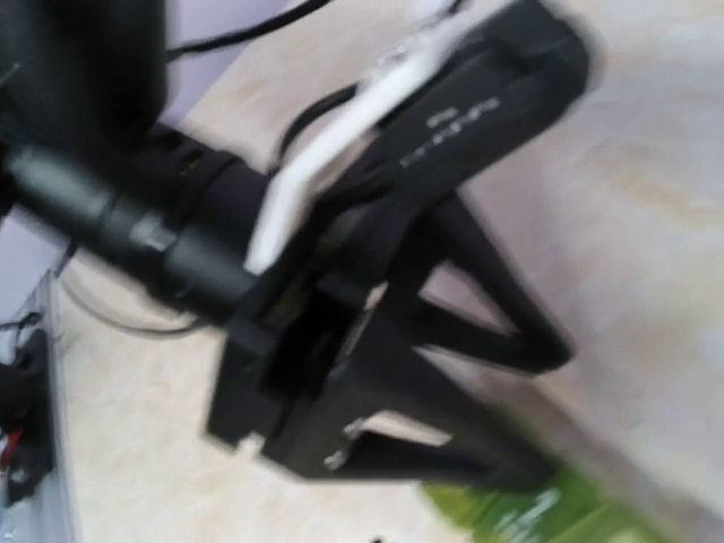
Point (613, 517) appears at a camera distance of 15.4cm.
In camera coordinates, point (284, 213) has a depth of 14.0cm.
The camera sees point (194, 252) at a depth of 16.4cm.
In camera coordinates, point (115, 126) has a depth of 14.6cm.
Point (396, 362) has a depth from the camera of 14.2cm.
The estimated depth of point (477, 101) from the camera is 11.0cm.
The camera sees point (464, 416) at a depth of 14.8cm.
